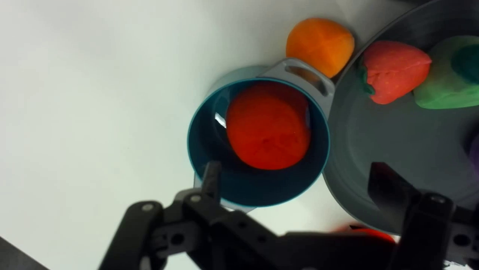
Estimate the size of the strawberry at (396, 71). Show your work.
Physical size ≈ 5.0 cm
Endpoints: (380, 41), (408, 92)
Size in pixels = √((408 - 380)² + (92 - 41)²) = 58 px
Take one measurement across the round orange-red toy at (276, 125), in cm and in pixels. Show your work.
Physical size ≈ 6.9 cm
Endpoints: (226, 127), (307, 124)
Size in pixels = √((307 - 226)² + (127 - 124)²) = 81 px
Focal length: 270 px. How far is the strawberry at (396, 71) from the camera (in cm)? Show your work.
Distance = focal length · physical size / size in pixels = 270 · 5.0 / 58 = 23.3 cm
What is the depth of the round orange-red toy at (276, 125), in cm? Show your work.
Distance = focal length · physical size / size in pixels = 270 · 6.9 / 81 = 23.0 cm
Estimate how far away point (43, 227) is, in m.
0.35
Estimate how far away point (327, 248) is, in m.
0.09
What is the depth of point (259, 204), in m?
0.24
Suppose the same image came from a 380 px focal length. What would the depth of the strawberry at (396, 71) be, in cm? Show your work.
Distance = focal length · physical size / size in pixels = 380 · 5.0 / 58 = 32.8 cm
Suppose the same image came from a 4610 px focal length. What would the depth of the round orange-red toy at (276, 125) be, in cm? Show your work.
Distance = focal length · physical size / size in pixels = 4610 · 6.9 / 81 = 392.7 cm
